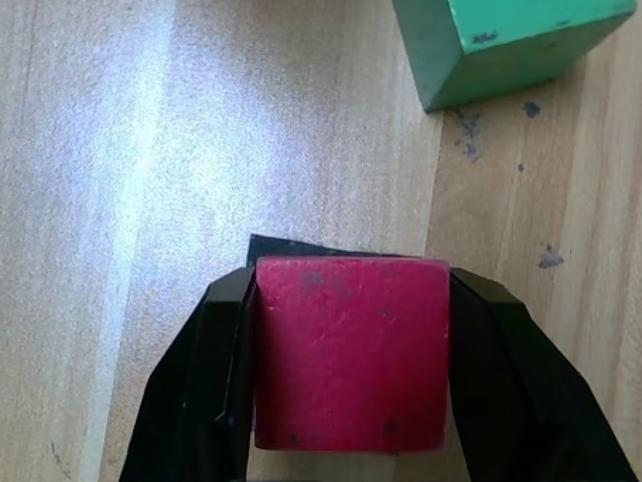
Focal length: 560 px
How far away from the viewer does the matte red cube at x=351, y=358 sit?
116 mm
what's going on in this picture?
a black gripper has a red block between its jaws above a light wooden surface, with part of a green block near the top right.
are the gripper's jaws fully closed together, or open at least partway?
they're open partway, with a red block between them.
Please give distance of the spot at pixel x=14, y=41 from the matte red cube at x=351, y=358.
130 mm
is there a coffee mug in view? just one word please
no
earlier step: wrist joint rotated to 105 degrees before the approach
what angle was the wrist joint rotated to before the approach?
105 degrees
